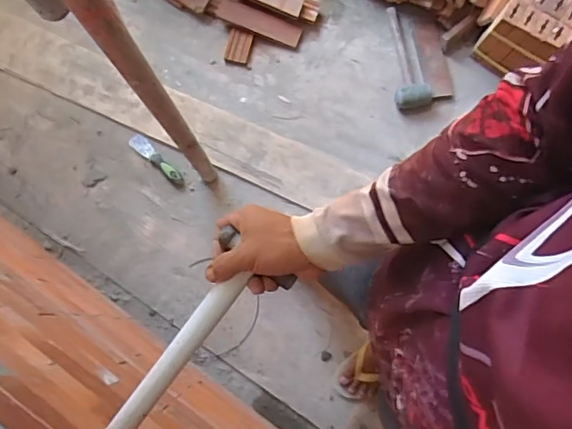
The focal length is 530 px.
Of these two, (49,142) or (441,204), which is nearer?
(441,204)

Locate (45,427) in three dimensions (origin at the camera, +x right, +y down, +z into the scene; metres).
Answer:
(-0.210, 0.186, 0.452)

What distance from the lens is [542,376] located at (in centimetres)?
29.6

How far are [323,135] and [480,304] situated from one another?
108.3 cm

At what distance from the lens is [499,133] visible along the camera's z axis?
413 mm

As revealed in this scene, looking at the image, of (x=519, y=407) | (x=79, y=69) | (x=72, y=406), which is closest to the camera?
(x=519, y=407)

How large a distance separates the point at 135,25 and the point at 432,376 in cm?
135.9

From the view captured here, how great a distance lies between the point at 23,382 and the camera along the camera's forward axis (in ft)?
1.667

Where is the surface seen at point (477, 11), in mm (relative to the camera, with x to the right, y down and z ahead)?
(506, -537, 1416)

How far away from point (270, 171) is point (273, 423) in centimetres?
62.8

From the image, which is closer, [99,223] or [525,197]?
[525,197]

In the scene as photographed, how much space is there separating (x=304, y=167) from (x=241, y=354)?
50.4 centimetres

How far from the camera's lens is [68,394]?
573mm

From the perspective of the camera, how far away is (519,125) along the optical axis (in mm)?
401

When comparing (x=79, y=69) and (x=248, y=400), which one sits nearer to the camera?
(x=248, y=400)

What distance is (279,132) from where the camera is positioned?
4.607ft

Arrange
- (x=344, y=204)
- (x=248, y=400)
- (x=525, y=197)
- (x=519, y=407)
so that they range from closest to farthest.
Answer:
(x=519, y=407)
(x=525, y=197)
(x=344, y=204)
(x=248, y=400)

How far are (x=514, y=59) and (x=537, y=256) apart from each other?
3.804ft

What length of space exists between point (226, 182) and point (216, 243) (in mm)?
846

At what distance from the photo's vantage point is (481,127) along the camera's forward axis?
0.424 meters

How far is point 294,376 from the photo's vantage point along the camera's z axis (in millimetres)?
1284

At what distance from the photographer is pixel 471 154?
1.398ft

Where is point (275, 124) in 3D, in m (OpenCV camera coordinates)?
(-0.029, -0.239, 1.408)
